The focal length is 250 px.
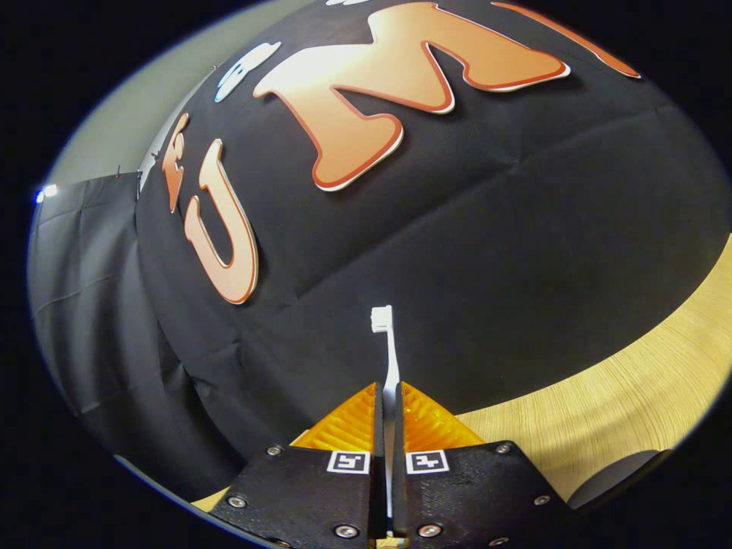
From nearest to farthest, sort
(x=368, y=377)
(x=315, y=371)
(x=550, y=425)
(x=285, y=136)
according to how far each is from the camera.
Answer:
(x=550, y=425)
(x=285, y=136)
(x=368, y=377)
(x=315, y=371)

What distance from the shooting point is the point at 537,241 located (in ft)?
0.639

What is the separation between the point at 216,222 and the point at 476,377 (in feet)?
1.722

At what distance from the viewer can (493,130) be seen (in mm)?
174

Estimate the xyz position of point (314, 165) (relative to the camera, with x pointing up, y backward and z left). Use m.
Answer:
(0.151, -0.268, 0.065)

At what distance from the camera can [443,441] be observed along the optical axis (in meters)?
0.071

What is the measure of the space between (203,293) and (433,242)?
22.17 inches

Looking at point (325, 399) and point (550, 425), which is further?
point (325, 399)

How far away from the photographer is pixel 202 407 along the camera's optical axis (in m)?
0.484

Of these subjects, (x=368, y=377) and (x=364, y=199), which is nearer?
(x=364, y=199)

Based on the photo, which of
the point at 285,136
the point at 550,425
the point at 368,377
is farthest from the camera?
the point at 368,377

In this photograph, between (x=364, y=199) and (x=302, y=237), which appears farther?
(x=302, y=237)

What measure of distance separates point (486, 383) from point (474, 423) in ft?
0.289

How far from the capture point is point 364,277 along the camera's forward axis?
0.960 ft

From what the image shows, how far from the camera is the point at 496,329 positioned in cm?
24.2

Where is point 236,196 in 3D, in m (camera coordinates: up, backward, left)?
(0.149, -0.348, 0.219)

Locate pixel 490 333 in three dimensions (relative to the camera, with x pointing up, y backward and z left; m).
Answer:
(-0.077, -0.246, -0.143)

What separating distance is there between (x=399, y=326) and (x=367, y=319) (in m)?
0.044

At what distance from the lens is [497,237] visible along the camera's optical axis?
8.36 inches

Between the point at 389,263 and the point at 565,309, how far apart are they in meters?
0.213

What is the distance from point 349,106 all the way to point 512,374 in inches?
16.89

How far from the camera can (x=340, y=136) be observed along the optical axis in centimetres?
24.0

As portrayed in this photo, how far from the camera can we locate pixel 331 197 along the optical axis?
275 mm
